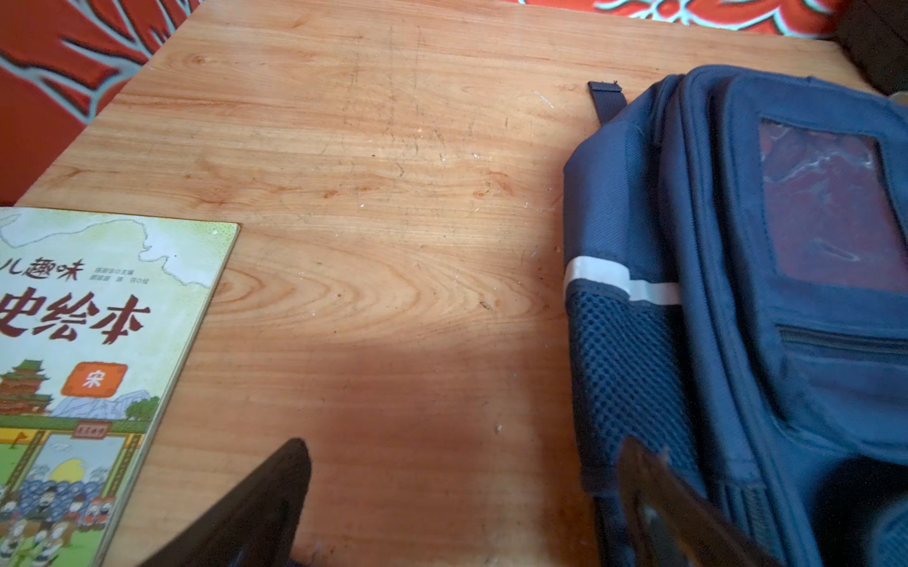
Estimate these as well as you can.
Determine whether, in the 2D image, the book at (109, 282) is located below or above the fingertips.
above

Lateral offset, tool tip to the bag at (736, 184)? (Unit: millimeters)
right 128 mm

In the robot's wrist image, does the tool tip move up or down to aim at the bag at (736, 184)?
up

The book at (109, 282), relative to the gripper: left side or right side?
left

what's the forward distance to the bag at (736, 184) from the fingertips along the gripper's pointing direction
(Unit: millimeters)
85 mm

